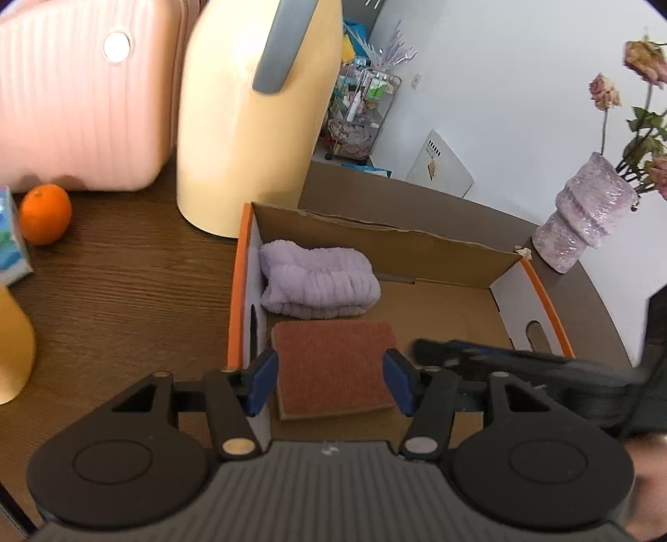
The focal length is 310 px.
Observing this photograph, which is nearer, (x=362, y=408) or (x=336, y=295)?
(x=362, y=408)

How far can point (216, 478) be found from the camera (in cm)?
4.6

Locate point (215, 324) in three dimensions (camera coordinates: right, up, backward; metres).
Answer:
(-0.096, -0.038, -0.243)

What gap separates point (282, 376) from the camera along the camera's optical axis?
200mm

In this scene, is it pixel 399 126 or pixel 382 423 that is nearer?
pixel 382 423

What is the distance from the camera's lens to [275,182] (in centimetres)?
26.6

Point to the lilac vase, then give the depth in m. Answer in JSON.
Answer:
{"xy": [584, 217], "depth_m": 0.417}

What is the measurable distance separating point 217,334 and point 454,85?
4.776 ft

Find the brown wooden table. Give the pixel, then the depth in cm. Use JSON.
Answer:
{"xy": [125, 300], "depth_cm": 22.5}

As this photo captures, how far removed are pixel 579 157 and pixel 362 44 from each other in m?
1.735

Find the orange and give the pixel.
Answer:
(46, 214)

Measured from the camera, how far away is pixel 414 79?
1.458 meters

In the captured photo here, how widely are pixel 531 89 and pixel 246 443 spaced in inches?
47.10

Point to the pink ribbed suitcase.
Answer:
(79, 104)

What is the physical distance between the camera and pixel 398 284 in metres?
0.332

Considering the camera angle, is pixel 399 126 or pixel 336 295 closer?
pixel 336 295

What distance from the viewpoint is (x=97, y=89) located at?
180 millimetres

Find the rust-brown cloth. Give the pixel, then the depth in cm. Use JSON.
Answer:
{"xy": [334, 367], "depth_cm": 21.4}

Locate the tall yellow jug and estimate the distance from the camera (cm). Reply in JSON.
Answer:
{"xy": [246, 125], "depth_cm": 21.4}

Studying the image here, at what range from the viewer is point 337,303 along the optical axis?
0.256 meters

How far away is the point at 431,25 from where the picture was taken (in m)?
1.273

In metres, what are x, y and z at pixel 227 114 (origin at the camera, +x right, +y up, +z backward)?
(-0.080, 0.126, -0.206)

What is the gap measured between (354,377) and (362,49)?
2280 mm
